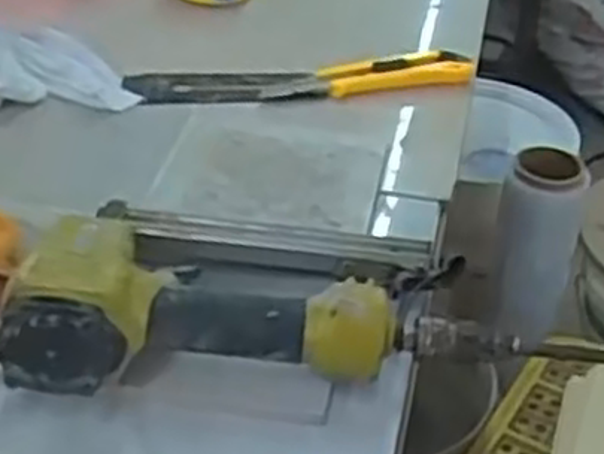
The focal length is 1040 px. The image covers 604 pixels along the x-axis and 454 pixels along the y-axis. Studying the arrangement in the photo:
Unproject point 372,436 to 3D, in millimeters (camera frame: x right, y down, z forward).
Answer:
(37, 112, 556)

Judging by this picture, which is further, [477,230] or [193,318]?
[477,230]

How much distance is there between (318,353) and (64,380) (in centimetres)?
12.7

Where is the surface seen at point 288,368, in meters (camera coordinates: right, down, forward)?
(-0.007, 0.076, 0.568)

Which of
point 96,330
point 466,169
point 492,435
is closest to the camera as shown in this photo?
point 96,330

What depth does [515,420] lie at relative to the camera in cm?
110.9

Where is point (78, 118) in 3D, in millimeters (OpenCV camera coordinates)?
(-163, -79, 791)

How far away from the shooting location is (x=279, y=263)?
639 millimetres

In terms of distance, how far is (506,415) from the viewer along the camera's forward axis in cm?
111.4

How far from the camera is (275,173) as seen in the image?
2.433 ft

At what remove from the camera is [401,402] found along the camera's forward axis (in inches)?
22.45

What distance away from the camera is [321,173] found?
739 millimetres

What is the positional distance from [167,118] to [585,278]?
77.8 cm

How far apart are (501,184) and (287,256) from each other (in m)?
0.723

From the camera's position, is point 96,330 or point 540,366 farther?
point 540,366

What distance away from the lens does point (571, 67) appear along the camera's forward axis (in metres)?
2.246

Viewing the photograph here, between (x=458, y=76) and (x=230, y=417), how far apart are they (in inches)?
16.98

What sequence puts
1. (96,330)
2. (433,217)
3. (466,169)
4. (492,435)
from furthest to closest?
(466,169)
(492,435)
(433,217)
(96,330)

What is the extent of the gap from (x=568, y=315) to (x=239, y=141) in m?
0.815

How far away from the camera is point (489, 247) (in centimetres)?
139.6

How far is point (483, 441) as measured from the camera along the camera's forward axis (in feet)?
3.563

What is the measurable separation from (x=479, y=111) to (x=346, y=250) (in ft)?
2.939

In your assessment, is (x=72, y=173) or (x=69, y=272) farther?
(x=72, y=173)
